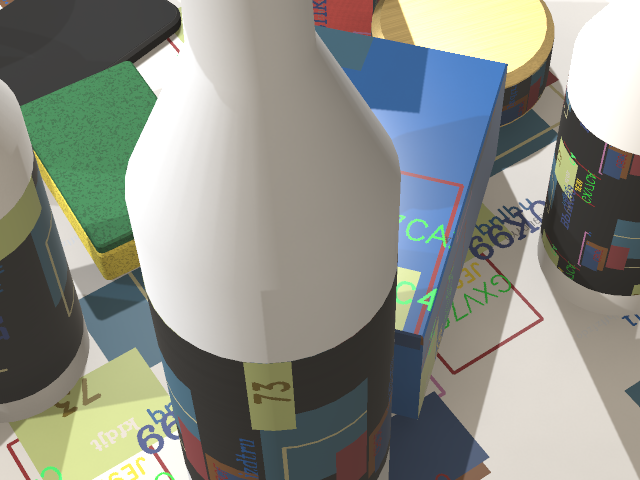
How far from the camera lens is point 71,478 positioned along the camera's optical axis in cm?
51.5

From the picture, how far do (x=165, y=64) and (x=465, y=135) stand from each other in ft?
0.594

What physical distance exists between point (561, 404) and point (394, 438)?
0.226ft

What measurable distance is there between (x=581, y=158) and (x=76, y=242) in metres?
0.226

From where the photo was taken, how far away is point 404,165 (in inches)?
20.70

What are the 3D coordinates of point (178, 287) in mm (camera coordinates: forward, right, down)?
(352, -38, 13)

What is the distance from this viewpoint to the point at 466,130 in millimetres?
536

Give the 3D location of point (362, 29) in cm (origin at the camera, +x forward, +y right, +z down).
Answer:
(62.9, 2.0, -10.0)

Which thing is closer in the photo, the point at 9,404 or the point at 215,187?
the point at 215,187

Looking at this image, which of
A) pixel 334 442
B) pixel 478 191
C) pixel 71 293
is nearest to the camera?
pixel 334 442

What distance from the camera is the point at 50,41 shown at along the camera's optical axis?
2.123 feet

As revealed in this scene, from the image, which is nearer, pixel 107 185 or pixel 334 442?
pixel 334 442

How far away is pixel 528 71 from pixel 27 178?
0.815 feet

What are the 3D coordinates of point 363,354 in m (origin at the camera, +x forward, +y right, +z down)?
(0.388, 0.013, 0.034)

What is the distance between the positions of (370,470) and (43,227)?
0.473 ft

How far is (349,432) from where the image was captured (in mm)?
418

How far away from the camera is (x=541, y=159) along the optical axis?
1.988 feet

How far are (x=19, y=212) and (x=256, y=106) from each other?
162 millimetres

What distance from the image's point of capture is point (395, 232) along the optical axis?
1.202 feet

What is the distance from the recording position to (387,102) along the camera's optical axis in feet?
1.792

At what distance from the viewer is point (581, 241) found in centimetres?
52.6

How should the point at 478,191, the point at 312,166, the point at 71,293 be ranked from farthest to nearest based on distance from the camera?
the point at 478,191
the point at 71,293
the point at 312,166

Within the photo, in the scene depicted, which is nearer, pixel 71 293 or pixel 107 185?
pixel 71 293
